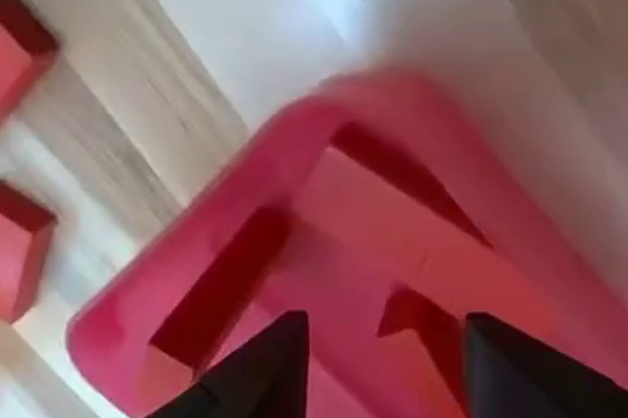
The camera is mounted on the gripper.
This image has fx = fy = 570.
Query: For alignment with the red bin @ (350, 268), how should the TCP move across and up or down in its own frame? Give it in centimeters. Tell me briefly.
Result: Move the gripper 0.6 cm left and 2.4 cm down.
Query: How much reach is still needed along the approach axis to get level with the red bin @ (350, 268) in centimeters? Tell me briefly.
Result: 9.0 cm or so.
